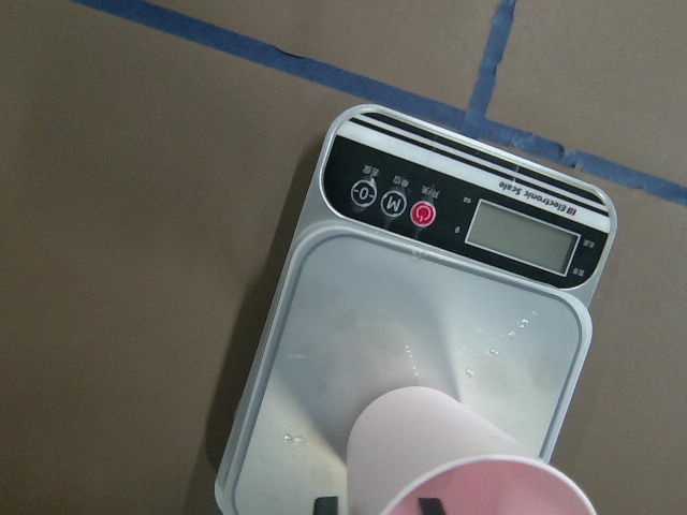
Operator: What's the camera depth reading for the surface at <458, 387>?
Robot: Around 22.7 centimetres.
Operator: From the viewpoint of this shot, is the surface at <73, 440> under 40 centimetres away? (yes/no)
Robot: Yes.
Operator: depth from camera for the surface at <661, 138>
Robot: Around 26.0 centimetres.
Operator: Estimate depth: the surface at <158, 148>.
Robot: Around 23.0 centimetres.
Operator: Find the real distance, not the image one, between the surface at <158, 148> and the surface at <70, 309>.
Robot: Around 8.6 centimetres.
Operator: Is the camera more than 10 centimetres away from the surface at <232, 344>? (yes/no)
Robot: Yes.
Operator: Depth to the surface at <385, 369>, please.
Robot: Around 22.2 centimetres.
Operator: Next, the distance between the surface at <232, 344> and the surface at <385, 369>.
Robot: Around 7.7 centimetres.
